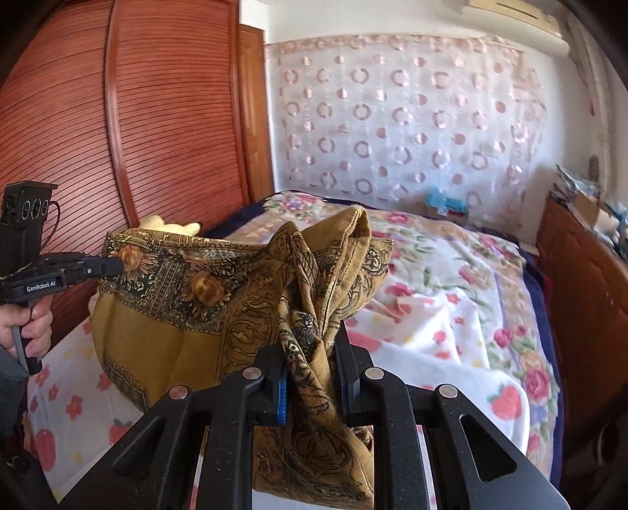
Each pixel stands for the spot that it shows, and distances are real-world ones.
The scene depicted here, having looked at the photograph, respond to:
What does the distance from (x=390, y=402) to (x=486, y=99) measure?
1.90 metres

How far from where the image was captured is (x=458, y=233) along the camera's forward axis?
102.2 cm

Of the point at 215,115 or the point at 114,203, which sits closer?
the point at 114,203

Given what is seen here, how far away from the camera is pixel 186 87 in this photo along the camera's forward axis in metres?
0.71

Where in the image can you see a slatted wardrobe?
(118, 137)

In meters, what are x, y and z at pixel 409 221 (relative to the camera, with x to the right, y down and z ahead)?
(0.471, -0.238, 1.139)

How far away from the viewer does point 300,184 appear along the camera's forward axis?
211.3 cm

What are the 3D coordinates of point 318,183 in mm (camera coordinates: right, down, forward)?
(43, -737, 2017)

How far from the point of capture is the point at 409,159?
1.56 m

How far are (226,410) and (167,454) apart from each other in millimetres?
23

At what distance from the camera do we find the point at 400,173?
165.4 centimetres

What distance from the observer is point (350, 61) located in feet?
4.32

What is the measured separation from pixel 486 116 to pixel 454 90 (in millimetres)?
278

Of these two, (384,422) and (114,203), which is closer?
(384,422)

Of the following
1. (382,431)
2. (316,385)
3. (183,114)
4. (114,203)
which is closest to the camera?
(382,431)

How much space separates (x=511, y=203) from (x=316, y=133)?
1.61 metres

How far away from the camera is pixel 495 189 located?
132.6cm

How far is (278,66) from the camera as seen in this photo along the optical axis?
1.55 meters
